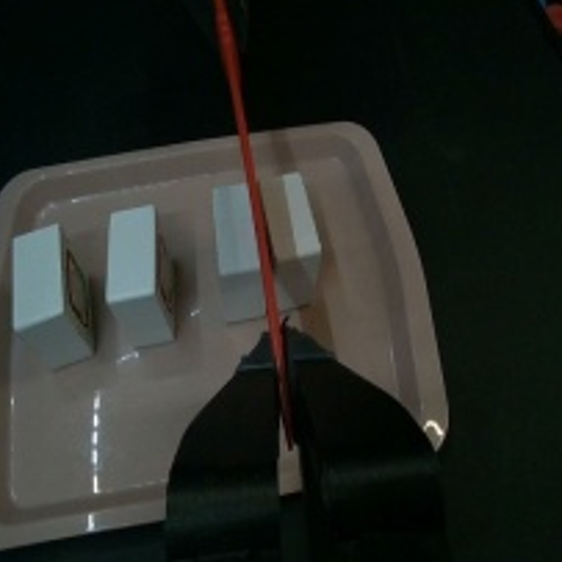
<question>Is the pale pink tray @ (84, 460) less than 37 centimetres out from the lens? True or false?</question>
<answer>True.</answer>
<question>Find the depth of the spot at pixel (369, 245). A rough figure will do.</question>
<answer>22 centimetres.</answer>
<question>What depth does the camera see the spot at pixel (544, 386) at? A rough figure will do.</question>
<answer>20 centimetres.</answer>
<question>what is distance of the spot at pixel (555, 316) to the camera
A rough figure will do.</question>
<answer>21 centimetres.</answer>
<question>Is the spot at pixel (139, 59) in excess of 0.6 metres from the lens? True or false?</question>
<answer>False.</answer>
